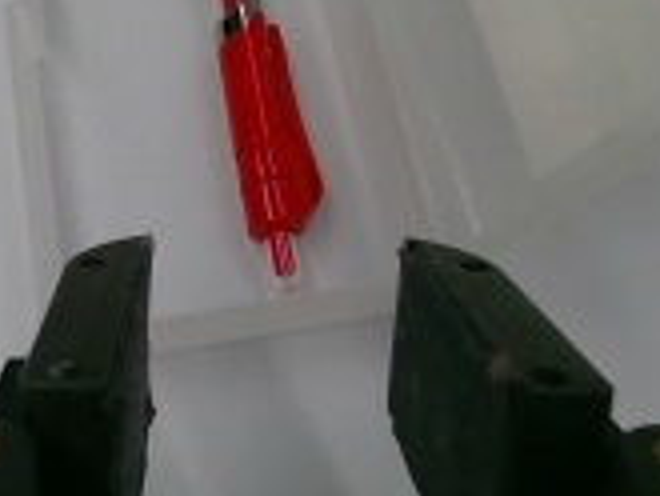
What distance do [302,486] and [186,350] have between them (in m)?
0.034

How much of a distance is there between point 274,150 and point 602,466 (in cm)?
11.1

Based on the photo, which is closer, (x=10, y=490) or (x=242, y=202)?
(x=10, y=490)

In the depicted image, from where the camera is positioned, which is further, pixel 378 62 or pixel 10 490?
pixel 378 62

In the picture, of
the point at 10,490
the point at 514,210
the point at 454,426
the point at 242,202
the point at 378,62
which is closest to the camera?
the point at 10,490

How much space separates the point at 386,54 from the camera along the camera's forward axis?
0.199 metres

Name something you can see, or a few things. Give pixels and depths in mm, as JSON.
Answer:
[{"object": "pen", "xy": [242, 22], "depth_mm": 184}]

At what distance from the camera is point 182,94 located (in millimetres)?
189

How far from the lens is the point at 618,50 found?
0.437ft

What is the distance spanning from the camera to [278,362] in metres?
0.170

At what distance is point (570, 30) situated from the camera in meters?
0.141

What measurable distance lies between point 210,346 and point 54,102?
2.56 inches

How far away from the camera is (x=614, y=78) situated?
134 millimetres

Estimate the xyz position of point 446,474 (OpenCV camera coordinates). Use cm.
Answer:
(1.1, 2.2, 9.0)

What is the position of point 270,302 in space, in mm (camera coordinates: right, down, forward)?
(-12, 11, 174)

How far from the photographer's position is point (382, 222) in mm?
183

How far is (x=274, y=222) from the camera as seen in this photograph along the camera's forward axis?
171 millimetres

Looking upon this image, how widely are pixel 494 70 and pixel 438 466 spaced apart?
0.085 metres
